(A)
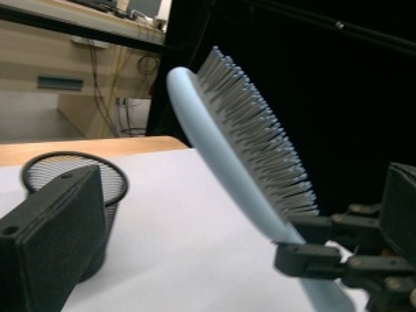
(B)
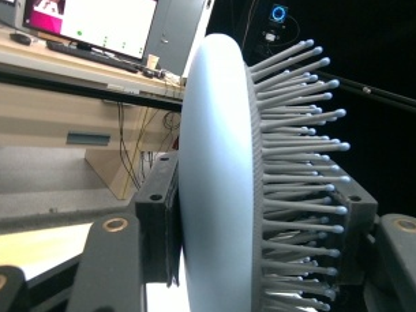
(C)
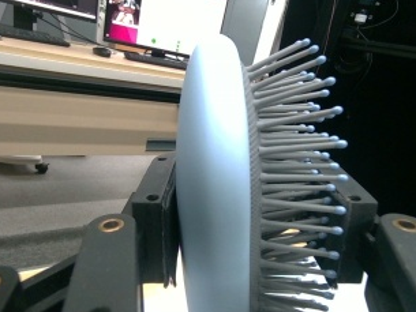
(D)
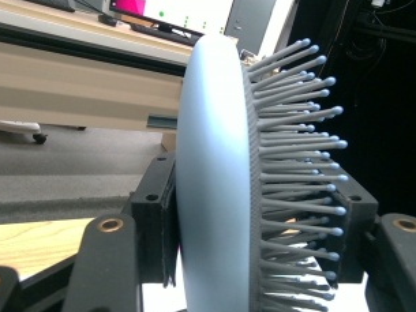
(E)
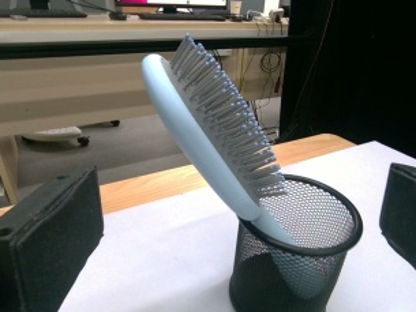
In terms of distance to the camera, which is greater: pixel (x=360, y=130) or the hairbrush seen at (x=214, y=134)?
pixel (x=360, y=130)
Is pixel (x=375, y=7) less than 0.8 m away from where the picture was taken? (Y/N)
N
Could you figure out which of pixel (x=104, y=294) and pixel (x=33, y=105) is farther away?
pixel (x=33, y=105)
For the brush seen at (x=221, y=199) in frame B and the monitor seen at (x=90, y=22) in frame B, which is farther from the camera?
the monitor
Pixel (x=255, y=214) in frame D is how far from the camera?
~0.07 m
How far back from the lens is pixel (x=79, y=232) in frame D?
~0.35 m
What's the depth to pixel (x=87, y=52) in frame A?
~1.44 m
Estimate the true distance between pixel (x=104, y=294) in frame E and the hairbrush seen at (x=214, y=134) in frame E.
~0.19 m
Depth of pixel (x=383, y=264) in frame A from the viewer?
~0.18 m
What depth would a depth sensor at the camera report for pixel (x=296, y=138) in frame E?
~1.48 m
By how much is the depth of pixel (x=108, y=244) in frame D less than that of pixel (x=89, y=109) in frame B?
1.35 m
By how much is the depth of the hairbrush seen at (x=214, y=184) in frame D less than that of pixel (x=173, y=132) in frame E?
0.08 m
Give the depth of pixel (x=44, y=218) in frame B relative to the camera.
~1.42 m
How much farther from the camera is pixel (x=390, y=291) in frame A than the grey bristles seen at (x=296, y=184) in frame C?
0.08 m
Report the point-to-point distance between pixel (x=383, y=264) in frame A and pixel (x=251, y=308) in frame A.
~0.19 m
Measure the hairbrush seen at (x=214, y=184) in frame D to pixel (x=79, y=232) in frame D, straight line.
~0.33 m
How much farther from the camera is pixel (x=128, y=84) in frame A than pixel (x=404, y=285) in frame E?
1.42 m
